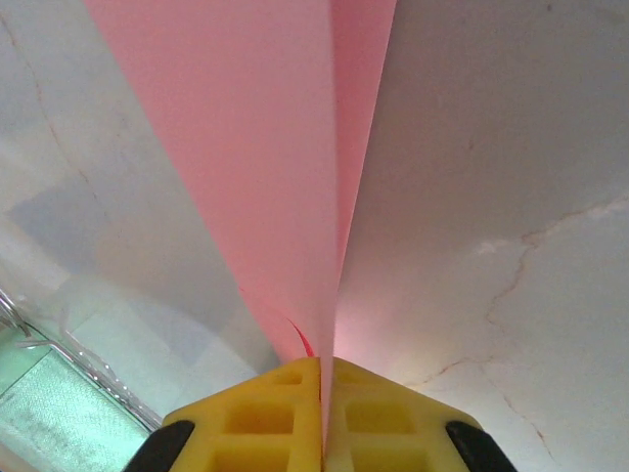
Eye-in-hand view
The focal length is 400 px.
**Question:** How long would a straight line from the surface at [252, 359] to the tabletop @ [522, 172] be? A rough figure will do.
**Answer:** About 16 cm

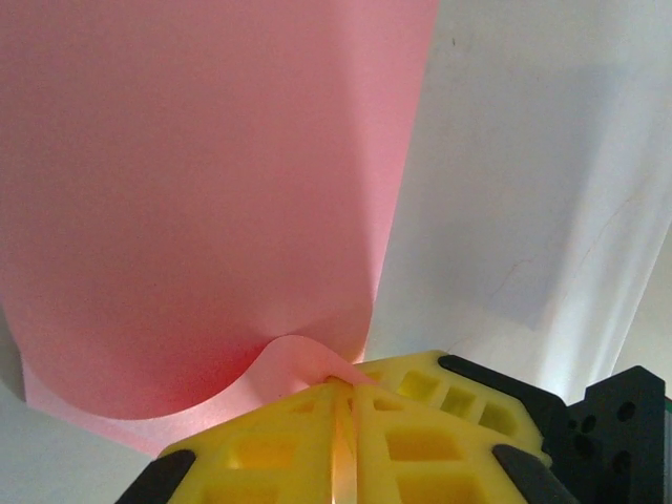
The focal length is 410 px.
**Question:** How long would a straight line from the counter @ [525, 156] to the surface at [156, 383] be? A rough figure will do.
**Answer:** About 17 cm

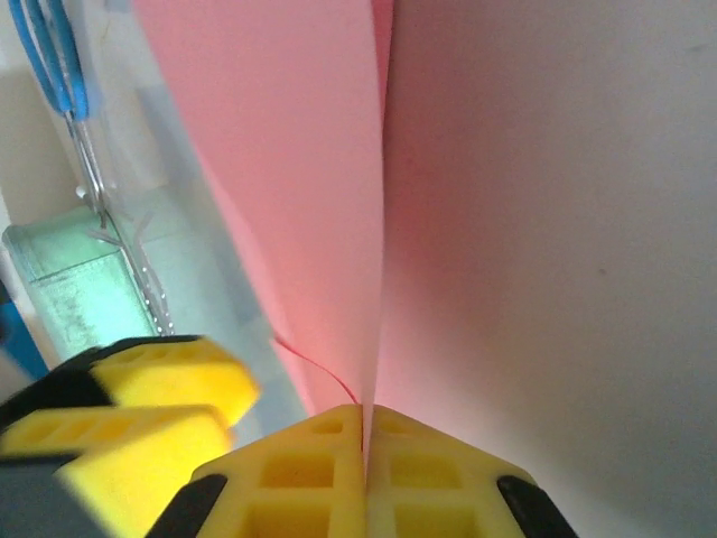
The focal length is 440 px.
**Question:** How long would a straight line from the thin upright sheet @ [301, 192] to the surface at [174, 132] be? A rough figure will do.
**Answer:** About 10 cm

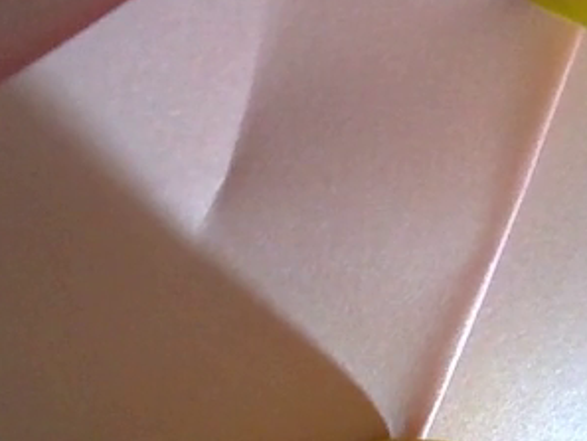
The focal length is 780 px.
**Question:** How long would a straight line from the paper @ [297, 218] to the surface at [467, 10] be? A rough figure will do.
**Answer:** About 3 cm

